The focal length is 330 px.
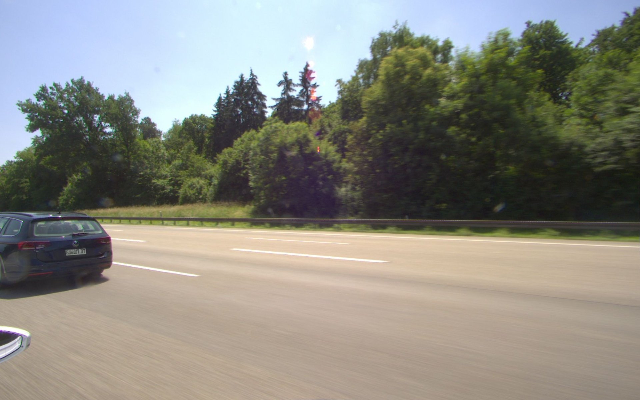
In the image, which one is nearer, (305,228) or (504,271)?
(504,271)

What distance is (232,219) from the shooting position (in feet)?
88.3

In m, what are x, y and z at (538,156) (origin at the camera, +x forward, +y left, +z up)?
(19.11, -12.75, 2.79)

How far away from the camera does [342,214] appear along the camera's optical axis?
26.9 m

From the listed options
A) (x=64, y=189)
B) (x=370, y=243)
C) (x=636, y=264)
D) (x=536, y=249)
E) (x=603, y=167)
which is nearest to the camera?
(x=636, y=264)

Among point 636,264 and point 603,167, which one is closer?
point 636,264

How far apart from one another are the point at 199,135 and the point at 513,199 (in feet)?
240

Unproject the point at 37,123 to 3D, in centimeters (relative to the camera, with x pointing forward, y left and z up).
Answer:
(5486, 4744, 1333)

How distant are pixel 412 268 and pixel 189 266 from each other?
18.8 ft

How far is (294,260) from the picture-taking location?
965cm

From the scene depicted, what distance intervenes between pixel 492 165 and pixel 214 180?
40216 mm

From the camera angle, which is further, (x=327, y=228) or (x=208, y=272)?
(x=327, y=228)

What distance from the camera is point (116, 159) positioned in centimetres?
5620

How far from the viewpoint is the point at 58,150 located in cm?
5899

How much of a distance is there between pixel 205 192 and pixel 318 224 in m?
27.5

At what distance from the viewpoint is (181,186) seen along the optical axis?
56.2m

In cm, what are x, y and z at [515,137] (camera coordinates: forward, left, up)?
(2053, -1227, 415)

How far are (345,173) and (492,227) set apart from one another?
49.3 feet

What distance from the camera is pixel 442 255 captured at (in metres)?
10.3

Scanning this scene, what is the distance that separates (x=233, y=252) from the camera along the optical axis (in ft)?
37.3

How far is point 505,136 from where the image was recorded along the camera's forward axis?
67.6 ft

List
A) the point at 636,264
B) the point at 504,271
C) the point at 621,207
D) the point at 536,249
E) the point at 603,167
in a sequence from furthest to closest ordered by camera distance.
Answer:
the point at 603,167, the point at 621,207, the point at 536,249, the point at 636,264, the point at 504,271

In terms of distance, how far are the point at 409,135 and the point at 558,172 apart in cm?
909
